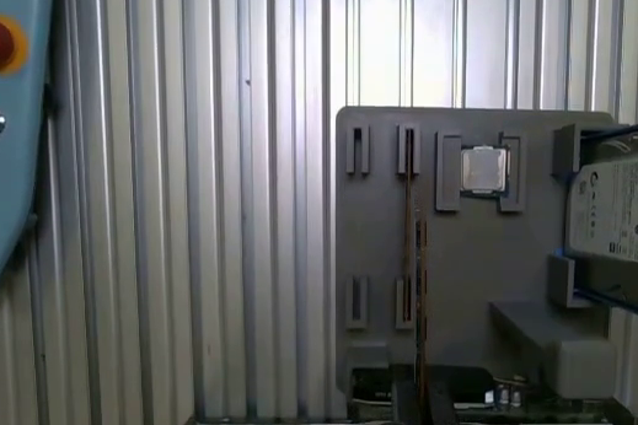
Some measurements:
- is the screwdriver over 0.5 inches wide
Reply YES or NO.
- not in view
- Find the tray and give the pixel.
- <483, 270>
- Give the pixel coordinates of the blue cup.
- no blue cup visible
